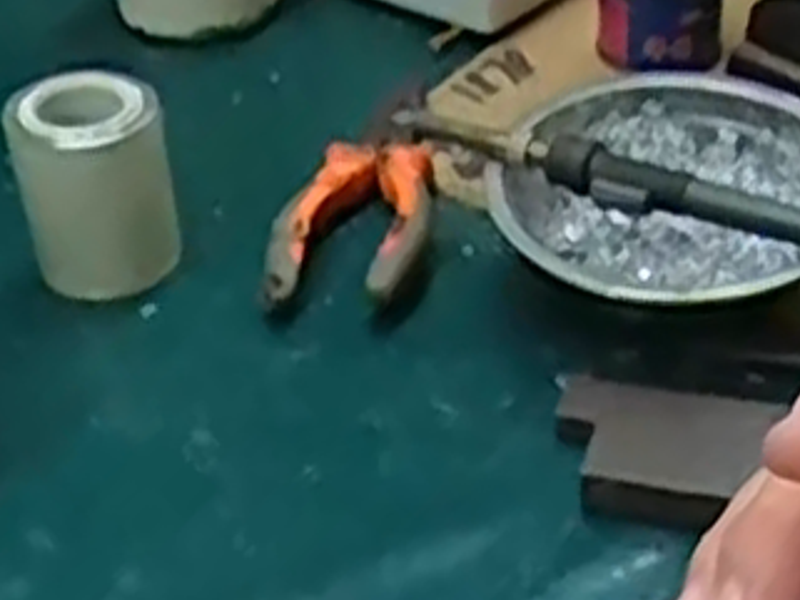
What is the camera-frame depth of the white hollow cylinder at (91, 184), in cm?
55.7
